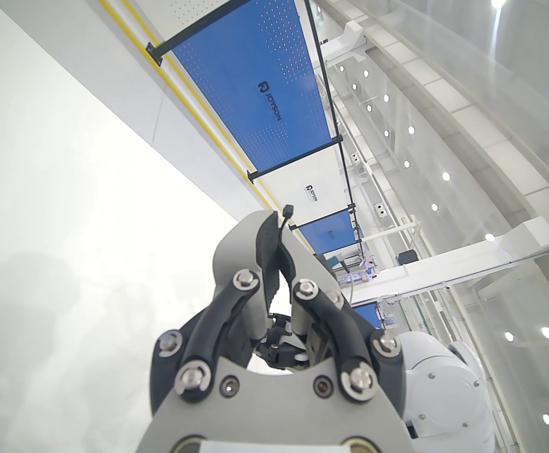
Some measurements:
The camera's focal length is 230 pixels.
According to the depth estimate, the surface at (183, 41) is 1.5 m from the camera.
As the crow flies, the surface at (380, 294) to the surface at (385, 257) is 1.0 m.
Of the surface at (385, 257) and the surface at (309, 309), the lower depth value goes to the surface at (309, 309).
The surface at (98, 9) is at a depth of 1.0 m.
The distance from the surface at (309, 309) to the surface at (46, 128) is 0.3 m.
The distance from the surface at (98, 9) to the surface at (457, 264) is 5.8 m.
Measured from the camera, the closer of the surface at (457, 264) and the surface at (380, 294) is the surface at (457, 264).
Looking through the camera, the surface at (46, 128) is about 0.2 m away.
